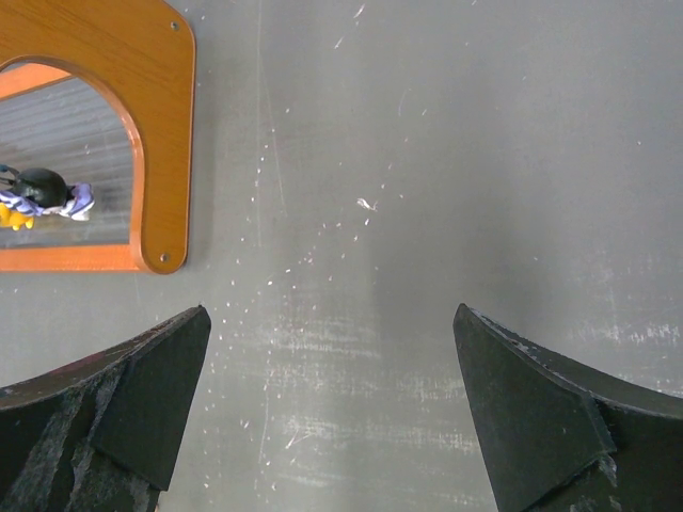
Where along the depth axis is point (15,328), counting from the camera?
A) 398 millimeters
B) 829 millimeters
A
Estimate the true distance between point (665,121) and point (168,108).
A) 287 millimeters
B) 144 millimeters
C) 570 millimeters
A
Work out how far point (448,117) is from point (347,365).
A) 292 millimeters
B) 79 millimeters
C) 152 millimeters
C
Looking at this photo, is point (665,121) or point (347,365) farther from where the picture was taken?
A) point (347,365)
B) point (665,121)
A
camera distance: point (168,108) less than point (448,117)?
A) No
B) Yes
A
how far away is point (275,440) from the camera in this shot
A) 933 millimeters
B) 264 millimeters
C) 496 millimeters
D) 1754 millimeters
B
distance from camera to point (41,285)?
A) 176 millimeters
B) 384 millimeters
B
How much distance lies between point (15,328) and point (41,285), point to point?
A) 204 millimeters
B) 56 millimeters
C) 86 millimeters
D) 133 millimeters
B
